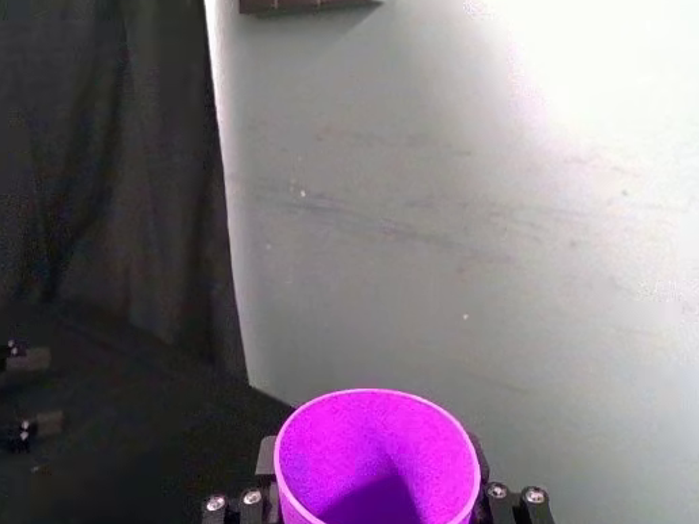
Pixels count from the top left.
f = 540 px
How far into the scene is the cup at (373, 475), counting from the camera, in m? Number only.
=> 0.16
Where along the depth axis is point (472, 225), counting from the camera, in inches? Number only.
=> 30
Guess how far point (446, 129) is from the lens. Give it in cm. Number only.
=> 75
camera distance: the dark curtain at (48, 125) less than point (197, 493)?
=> no
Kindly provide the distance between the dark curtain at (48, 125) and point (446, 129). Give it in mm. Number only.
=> 617
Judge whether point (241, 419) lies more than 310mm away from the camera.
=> yes
